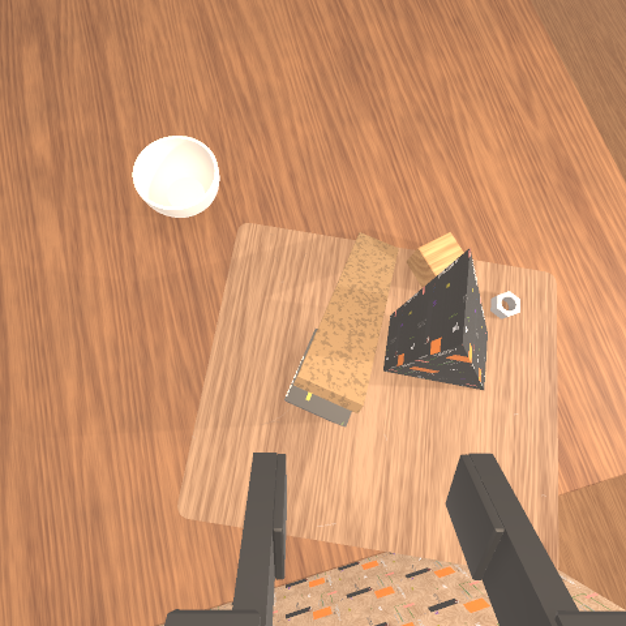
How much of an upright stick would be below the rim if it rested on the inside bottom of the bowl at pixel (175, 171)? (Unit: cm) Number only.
4

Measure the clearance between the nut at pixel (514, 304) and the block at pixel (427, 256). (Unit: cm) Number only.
5

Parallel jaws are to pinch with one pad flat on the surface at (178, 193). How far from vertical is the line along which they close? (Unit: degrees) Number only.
0

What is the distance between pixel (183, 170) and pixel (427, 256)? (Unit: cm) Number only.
30

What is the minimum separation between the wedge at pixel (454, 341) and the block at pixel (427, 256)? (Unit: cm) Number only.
3

